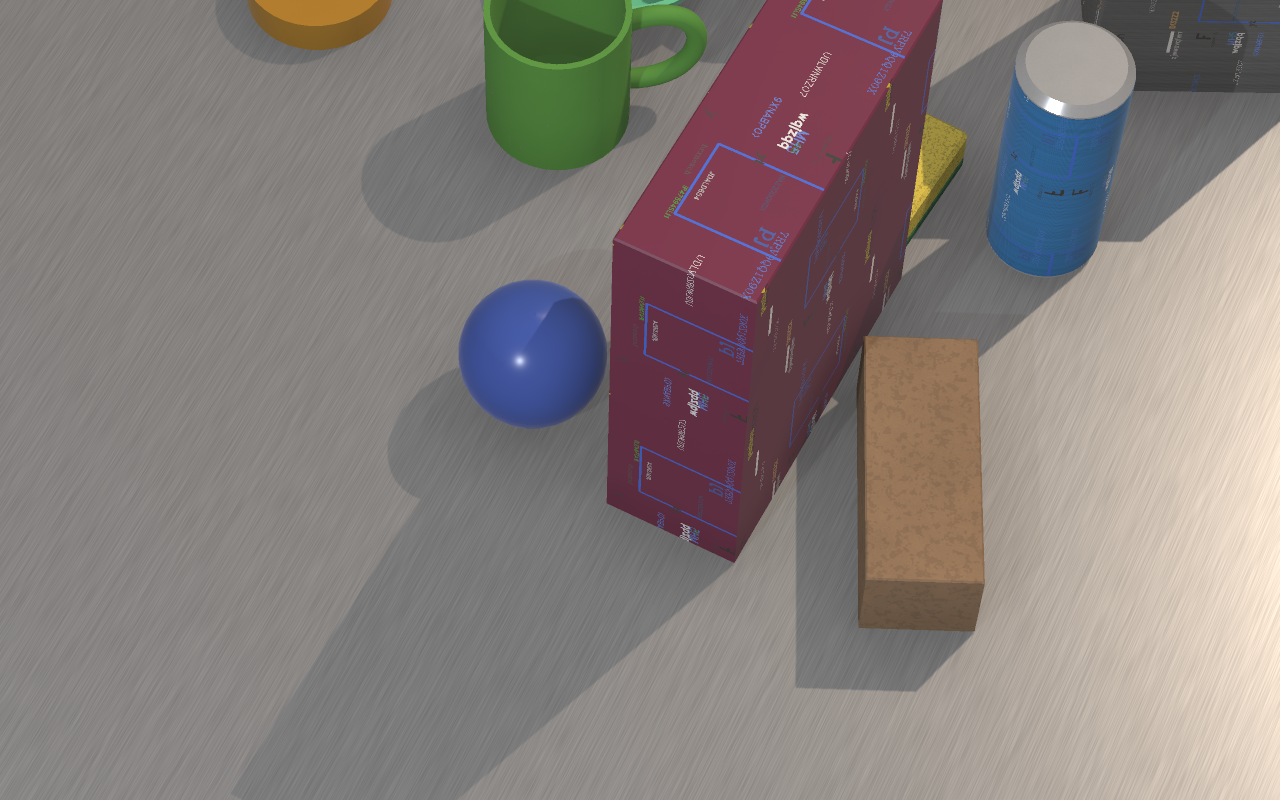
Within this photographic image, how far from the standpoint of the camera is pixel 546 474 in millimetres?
1594

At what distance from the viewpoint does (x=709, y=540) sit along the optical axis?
1566mm

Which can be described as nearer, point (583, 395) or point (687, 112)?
point (583, 395)

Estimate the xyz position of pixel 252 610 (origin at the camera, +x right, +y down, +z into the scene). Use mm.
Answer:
(-170, 92, 1555)

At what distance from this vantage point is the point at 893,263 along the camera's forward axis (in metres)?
1.618

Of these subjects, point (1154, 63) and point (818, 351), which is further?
point (1154, 63)

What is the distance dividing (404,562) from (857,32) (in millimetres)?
314

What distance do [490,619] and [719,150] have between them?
25.3cm

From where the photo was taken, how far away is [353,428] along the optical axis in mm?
1604

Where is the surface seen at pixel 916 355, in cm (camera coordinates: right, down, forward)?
(12.3, -2.0, 157.6)

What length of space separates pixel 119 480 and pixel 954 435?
0.372m

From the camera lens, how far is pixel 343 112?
169.5cm

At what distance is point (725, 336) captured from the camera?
55.98 inches

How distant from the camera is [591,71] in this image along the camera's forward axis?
63.78 inches

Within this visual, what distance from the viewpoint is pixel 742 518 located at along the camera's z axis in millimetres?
1545

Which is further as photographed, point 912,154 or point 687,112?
point 687,112

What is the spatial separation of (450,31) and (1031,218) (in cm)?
30.6
